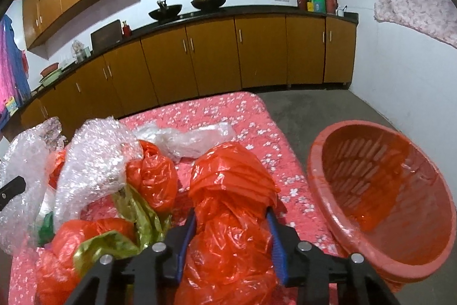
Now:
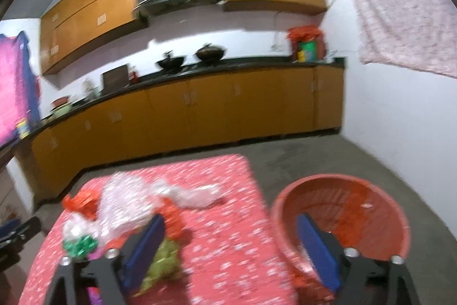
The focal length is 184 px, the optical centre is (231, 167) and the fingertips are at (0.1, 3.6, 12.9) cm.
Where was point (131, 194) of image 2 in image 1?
[98, 145]
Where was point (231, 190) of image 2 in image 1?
[248, 132]
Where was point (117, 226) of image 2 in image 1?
[73, 195]
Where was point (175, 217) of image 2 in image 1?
[165, 173]
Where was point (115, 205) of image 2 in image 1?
[76, 163]
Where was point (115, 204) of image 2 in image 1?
[77, 161]
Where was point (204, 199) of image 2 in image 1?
[211, 144]
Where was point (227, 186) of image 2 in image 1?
[241, 127]
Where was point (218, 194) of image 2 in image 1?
[229, 137]
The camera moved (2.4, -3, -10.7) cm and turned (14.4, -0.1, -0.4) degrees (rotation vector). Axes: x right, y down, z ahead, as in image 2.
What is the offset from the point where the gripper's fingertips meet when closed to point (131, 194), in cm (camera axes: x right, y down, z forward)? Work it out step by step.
Same point in image 1: (98, 145)
Lens distortion: too large to triangulate
Depth ~ 26.0 cm
Right of the camera ~ -16.1 cm
Down from the camera ~ 4.3 cm
From the fingertips = (right, down, depth) - fingertips = (-16.1, 4.3, 26.0) - (0.1, 3.6, 12.9) = (-16.2, 0.7, 13.1) cm
Between the fingers? no
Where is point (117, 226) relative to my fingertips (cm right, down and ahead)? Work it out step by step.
Same point in image 1: (73, 195)
Lens distortion: too large to triangulate
Depth ~ 20.5 cm
Right of the camera ~ -15.6 cm
Down from the camera ~ 8.0 cm
From the fingertips = (right, down, depth) - fingertips = (-15.6, 8.0, 20.5) - (0.1, 3.6, 12.9) = (-15.7, 4.4, 7.6) cm
Between the fingers? no
